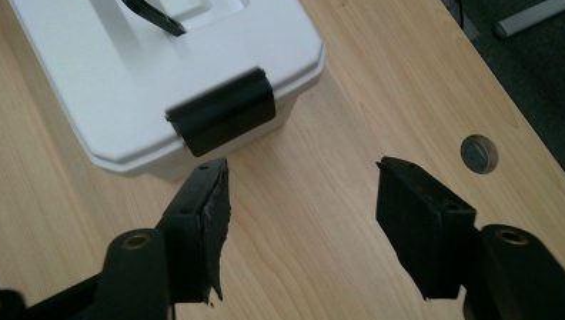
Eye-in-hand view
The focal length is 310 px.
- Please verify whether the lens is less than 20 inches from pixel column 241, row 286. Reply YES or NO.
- YES
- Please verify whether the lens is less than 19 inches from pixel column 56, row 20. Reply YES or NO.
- YES
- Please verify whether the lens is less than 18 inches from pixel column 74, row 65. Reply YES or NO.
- YES
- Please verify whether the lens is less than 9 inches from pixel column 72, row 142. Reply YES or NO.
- NO
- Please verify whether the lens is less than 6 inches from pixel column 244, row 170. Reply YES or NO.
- NO
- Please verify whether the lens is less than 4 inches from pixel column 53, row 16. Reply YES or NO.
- NO
